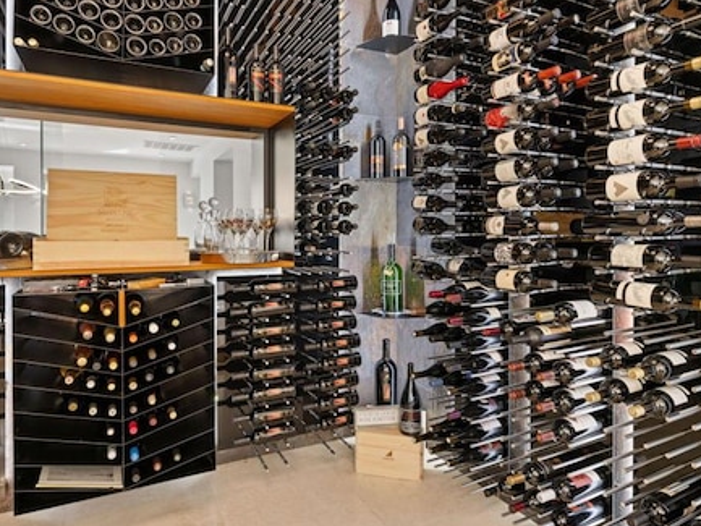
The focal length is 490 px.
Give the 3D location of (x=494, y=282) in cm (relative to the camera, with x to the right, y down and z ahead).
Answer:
(59, 8, 207)

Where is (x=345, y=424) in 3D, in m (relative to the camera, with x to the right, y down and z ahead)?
(-0.03, 0.83, 2.60)

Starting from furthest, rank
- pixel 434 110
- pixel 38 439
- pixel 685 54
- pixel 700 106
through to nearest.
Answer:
pixel 434 110 → pixel 38 439 → pixel 685 54 → pixel 700 106

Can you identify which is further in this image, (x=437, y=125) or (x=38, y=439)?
(x=437, y=125)

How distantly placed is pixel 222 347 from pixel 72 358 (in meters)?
0.68

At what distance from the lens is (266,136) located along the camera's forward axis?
247 cm

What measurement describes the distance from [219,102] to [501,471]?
2.03 meters

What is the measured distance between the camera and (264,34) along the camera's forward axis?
2.41 meters

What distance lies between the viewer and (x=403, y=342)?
2.81 m

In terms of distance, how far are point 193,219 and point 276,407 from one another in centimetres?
98

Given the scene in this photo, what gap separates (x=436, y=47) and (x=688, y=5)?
3.14 ft

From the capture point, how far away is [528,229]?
71.4 inches

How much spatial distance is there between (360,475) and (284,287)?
3.01 feet

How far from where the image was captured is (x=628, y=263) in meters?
1.42

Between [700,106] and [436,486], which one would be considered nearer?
[700,106]

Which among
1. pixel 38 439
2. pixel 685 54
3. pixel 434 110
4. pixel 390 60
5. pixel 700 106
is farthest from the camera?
pixel 390 60

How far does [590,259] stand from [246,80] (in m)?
1.76

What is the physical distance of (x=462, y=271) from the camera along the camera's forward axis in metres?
2.15

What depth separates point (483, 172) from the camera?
2064 mm

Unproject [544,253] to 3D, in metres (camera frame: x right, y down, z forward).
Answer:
(0.67, -0.04, 1.73)

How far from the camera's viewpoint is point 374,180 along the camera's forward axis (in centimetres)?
272

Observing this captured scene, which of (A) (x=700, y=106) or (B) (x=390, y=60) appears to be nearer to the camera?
(A) (x=700, y=106)

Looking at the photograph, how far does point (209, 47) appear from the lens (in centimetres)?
212
